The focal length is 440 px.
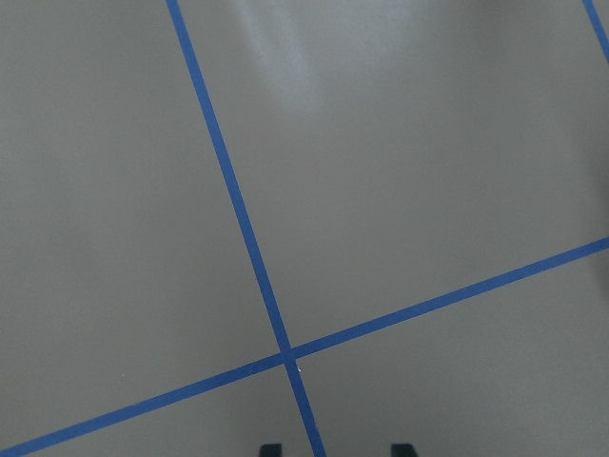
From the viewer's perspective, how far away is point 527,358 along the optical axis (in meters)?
0.405

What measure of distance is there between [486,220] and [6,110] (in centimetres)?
45.0

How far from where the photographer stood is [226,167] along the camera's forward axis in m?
0.403

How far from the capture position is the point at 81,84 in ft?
1.317

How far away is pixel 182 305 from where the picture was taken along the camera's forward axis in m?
0.390

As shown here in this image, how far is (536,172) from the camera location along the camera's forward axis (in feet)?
1.384

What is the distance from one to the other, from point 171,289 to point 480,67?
0.359 meters

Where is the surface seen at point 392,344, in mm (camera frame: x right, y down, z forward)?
(79, 103, 398)

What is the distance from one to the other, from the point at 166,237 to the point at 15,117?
173 mm

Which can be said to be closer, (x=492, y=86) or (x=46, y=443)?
(x=46, y=443)

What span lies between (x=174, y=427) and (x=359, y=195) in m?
0.261

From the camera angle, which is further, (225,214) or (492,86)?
(492,86)

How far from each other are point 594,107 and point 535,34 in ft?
0.302

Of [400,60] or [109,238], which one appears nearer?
[109,238]

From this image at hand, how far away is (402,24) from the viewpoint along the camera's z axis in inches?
16.83

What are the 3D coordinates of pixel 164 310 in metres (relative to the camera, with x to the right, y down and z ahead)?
(-0.123, 0.071, 0.388)

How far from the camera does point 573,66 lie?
0.435m

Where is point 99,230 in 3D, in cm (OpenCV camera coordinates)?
(-18.1, 0.0, 39.1)

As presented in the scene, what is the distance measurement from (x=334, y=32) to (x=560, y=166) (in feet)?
0.828

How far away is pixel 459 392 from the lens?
0.398 metres

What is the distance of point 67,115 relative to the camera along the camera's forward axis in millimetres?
398
